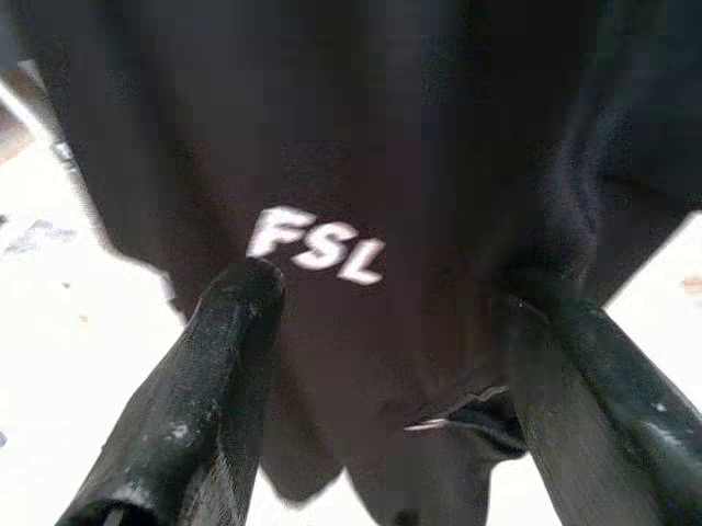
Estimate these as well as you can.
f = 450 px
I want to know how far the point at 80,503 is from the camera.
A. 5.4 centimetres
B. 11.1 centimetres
A
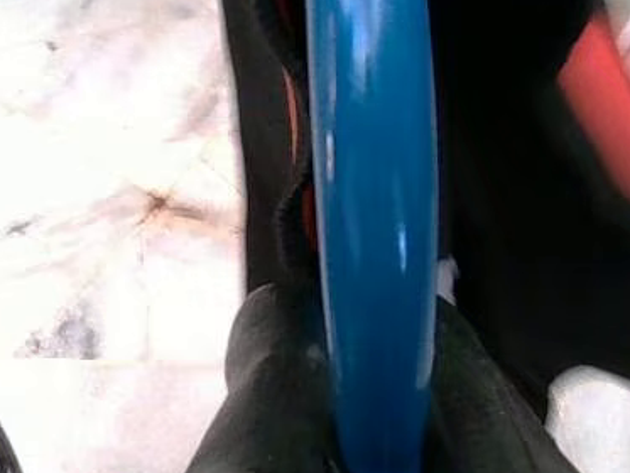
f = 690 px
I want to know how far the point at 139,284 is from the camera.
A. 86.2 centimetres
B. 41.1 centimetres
A
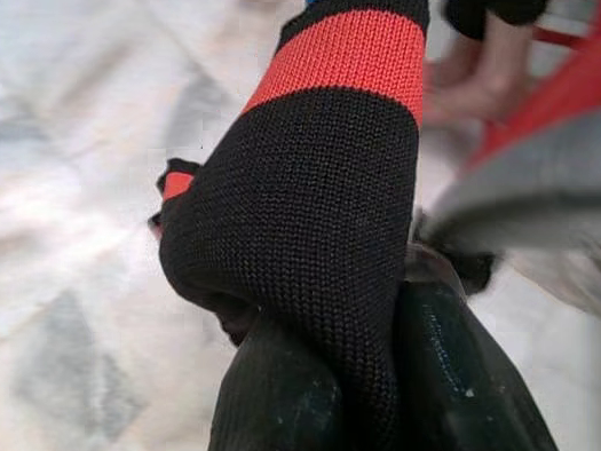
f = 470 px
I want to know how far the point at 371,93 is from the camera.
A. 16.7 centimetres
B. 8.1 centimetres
B
